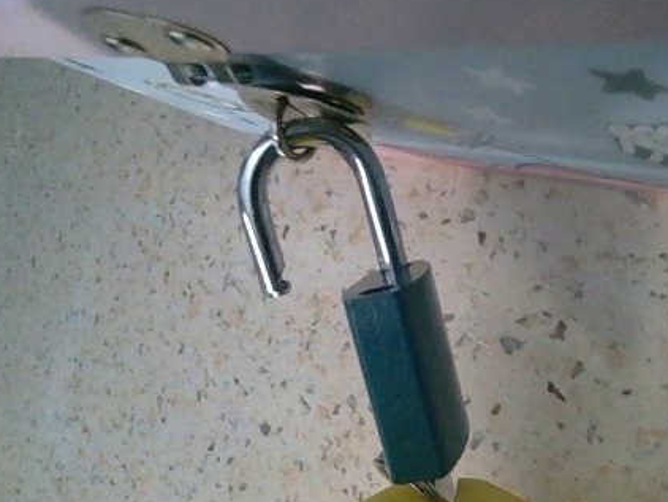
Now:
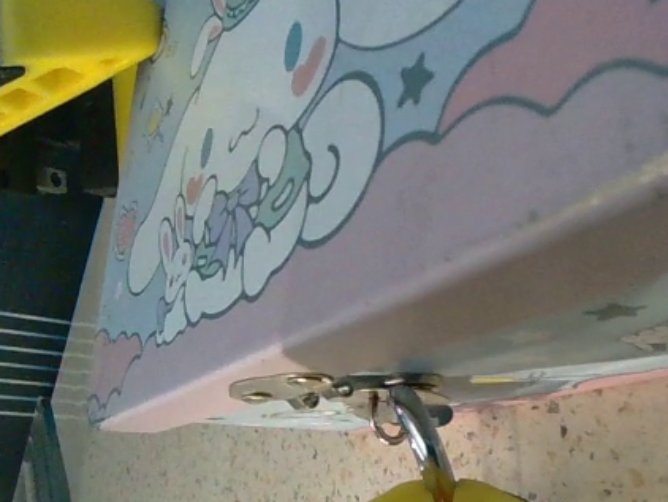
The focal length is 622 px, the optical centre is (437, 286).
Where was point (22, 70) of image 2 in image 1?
out of view
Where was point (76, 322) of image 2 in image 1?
out of view
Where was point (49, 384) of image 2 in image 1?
out of view
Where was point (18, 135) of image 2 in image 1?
out of view
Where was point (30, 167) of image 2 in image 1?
out of view
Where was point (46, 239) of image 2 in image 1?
out of view
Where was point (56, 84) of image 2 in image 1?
out of view
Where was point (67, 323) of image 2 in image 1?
out of view
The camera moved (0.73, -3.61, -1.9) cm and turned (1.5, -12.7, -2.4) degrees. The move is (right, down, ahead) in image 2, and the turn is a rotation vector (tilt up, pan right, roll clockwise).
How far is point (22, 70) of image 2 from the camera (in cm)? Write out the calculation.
Match in image 1: out of view, so can't triangulate
Estimated depth ≈ 14.9 cm
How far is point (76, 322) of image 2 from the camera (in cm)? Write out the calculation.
Match in image 1: out of view, so can't triangulate
Estimated depth ≈ 60.0 cm
